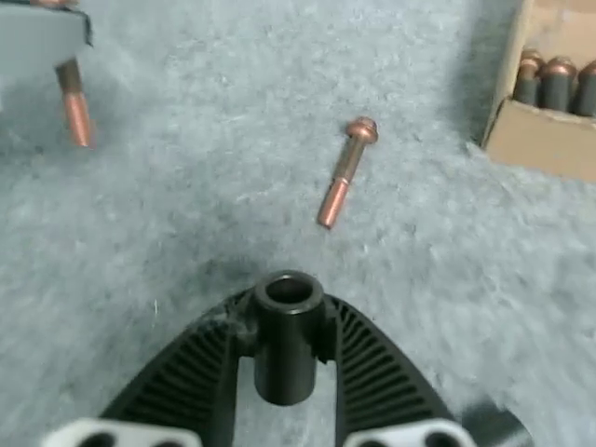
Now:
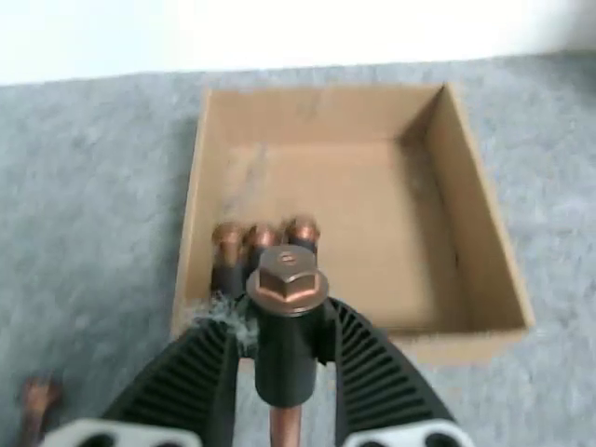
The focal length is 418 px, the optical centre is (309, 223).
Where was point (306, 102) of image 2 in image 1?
out of view
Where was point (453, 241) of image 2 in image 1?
out of view
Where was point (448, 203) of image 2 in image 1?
out of view
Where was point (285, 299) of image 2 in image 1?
moved
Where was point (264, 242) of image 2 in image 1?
[562, 71]
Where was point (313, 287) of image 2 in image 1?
moved
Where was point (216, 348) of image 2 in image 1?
on the gripper
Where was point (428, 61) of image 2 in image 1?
out of view
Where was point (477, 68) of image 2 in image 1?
out of view
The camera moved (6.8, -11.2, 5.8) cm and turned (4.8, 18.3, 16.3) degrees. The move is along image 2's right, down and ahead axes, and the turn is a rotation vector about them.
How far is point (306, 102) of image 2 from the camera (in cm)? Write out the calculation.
Match in image 1: out of view, so can't triangulate
Depth by eye ≈ 29.3 cm
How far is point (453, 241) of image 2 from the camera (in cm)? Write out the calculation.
Match in image 1: out of view, so can't triangulate
Depth by eye ≈ 26.5 cm
